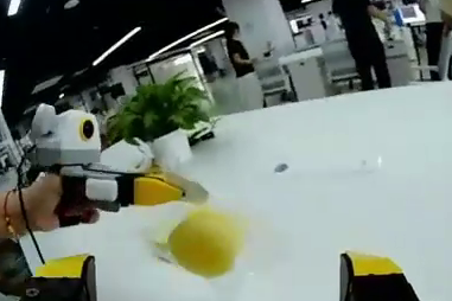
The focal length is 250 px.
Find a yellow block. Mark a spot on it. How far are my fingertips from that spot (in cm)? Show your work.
Where the fingertips would meet: at (238, 250), depth: about 12.8 cm
Yellow block: at (205, 242), depth: about 23.0 cm
Forward = object depth - fingertip depth = 23.0 - 12.8 = 10.2 cm
Right of the fingertips: about -2.3 cm
Down from the fingertips: about 3.6 cm
Straight-line distance = sqrt(forward^2 + right^2 + down^2) = sqrt(10.2^2 + (-2.3)^2 + 3.6^2) = 11.1 cm
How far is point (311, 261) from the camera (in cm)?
32.3
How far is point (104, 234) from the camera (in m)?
0.624
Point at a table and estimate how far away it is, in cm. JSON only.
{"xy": [406, 190], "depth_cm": 35.1}
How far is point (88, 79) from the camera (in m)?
5.047
